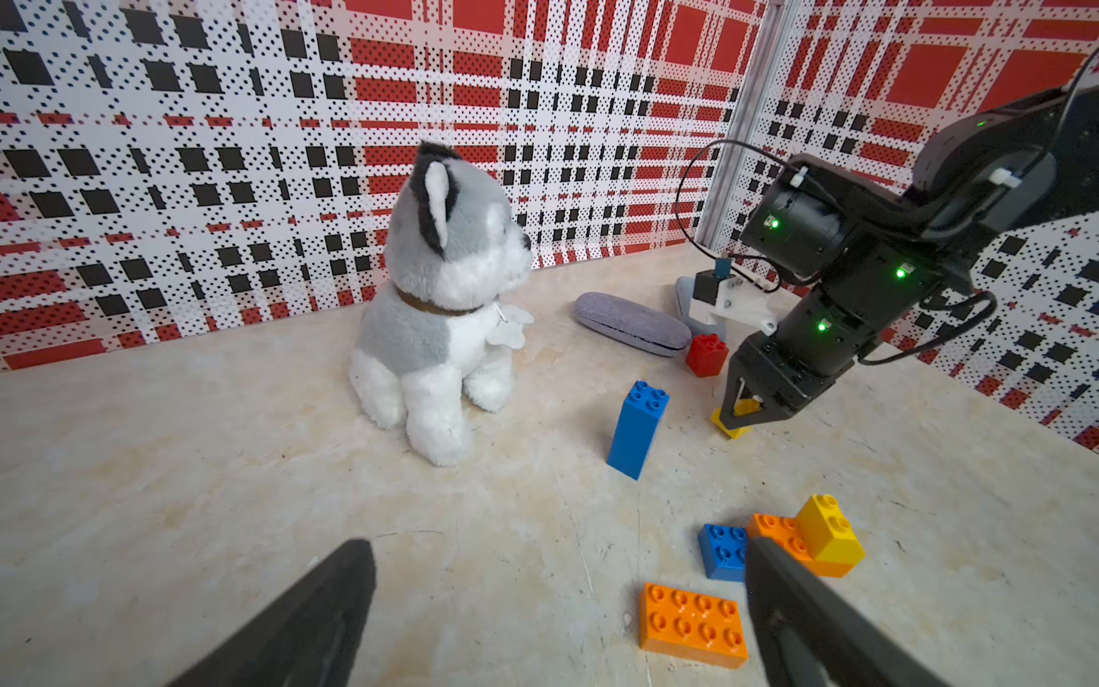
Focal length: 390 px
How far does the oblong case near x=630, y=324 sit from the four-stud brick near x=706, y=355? ~0.098 meters
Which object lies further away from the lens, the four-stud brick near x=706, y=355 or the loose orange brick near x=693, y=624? The four-stud brick
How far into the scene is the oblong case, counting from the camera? ~0.498 meters
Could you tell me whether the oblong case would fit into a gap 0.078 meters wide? Yes
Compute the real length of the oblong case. ~0.157 meters
